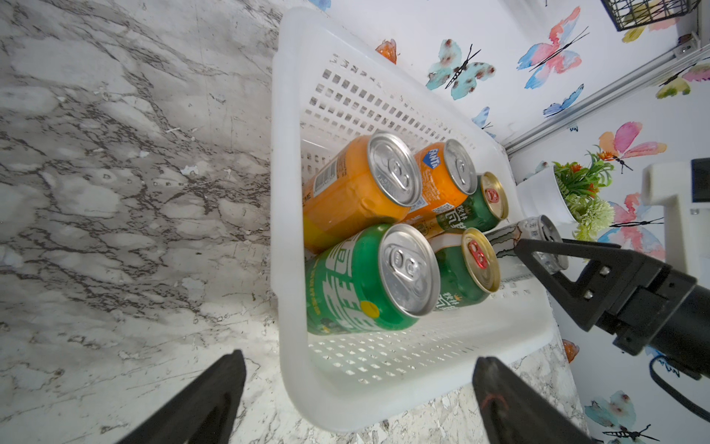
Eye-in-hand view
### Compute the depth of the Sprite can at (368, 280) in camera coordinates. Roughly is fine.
~137 mm.

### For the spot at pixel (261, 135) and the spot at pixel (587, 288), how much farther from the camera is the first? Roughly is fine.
~61 mm.

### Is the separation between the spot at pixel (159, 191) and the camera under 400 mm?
Yes.

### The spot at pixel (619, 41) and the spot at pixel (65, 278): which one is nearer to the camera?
The spot at pixel (65, 278).

